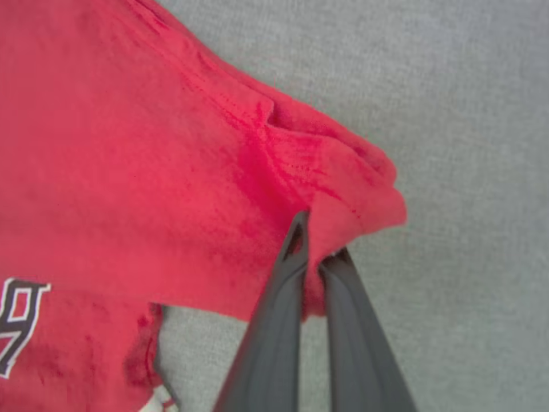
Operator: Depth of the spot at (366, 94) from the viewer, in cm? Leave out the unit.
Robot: 15.2
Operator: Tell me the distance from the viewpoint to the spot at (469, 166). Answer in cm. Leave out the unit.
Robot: 14.9
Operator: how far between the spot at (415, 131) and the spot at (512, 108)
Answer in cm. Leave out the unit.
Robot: 6.3
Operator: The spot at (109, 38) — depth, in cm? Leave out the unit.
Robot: 16.2
